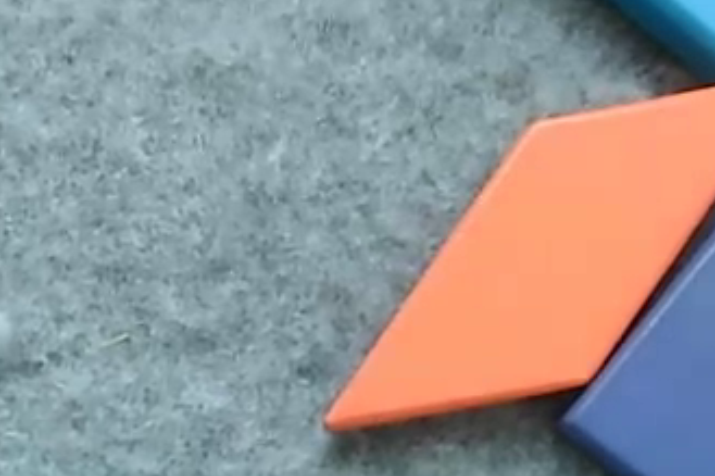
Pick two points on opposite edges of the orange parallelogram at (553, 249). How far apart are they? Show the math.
Real span ~ 2.5 cm
Edge pixels: (478, 196), (639, 310)
Span in pixels = sqrt((639 - 478)**2 + (310 - 196)**2) = 197 px
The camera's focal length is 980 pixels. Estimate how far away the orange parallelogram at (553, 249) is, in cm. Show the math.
Distance = focal length * real span / span in pixels = 980 * 2.5 / 197 = 12.4 cm
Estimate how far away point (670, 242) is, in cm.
12.4
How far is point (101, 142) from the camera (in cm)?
14.3
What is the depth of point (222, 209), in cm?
14.0
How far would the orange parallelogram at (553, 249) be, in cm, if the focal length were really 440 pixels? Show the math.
Distance = focal length * real span / span in pixels = 440 * 2.5 / 197 = 5.6 cm
